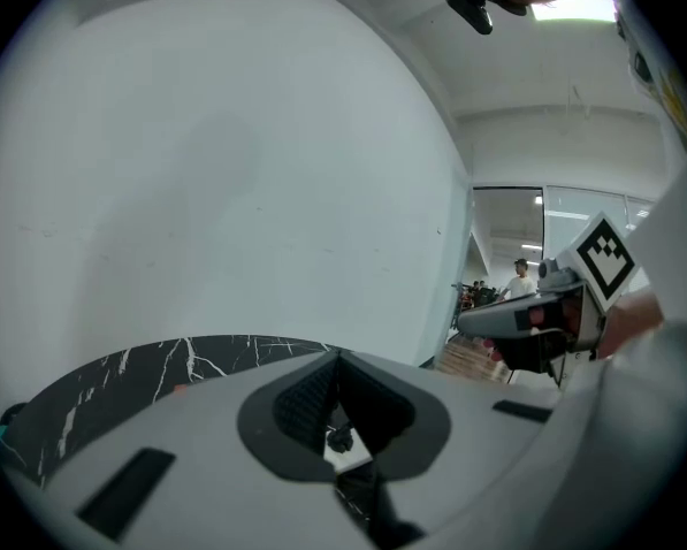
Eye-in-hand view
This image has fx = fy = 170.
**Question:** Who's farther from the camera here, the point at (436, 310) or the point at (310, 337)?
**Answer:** The point at (436, 310)

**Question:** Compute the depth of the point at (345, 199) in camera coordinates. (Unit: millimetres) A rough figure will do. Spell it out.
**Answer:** Six hundred thirty-two millimetres

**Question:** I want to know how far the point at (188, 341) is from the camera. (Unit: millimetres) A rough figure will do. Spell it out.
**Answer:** Three hundred eighteen millimetres

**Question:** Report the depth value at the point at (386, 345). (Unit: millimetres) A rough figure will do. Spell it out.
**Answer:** One thousand thirty-nine millimetres

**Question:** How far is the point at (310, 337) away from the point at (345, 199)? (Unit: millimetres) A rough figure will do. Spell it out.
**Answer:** Five hundred forty-eight millimetres

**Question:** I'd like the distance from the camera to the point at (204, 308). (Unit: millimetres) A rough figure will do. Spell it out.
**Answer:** Three hundred eighty-five millimetres

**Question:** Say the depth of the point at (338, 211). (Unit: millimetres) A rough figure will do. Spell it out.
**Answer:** Six hundred twenty-one millimetres

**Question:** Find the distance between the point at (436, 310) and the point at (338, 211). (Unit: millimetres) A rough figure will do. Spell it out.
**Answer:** One thousand four hundred twenty millimetres

